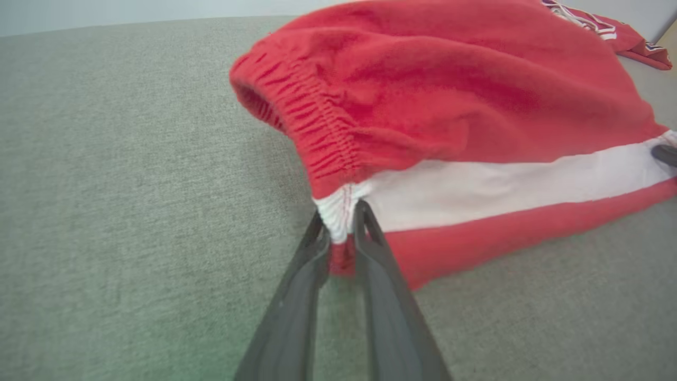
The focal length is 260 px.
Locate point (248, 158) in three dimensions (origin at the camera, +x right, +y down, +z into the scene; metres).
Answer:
(-0.050, -0.024, 0.143)

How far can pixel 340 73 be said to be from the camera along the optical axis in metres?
0.106

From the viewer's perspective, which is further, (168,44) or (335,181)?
(168,44)

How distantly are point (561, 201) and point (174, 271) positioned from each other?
21.4 centimetres

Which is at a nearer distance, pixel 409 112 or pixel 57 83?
pixel 409 112

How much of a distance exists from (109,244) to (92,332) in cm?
3.6

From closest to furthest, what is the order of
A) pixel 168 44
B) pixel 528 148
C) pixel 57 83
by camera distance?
1. pixel 528 148
2. pixel 57 83
3. pixel 168 44

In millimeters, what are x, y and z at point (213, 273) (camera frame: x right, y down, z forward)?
(-53, 31, 109)

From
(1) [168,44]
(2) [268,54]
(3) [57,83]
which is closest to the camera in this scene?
(2) [268,54]

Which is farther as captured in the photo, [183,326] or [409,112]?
[409,112]

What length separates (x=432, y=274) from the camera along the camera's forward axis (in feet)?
0.398

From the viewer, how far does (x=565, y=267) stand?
0.441 ft

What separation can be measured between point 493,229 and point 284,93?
0.122 metres

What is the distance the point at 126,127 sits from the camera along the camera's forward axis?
14.6 centimetres

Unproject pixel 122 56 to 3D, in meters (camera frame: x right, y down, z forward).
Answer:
(-0.175, -0.118, 0.198)

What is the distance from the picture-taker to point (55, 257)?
0.103m

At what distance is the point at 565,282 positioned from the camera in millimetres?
130

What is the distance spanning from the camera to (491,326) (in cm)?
11.3

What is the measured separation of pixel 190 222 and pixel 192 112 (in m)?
0.079

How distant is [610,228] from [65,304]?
0.938ft

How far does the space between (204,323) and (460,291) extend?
111 mm

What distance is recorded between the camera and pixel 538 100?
14.1cm

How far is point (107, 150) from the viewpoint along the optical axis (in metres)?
0.136
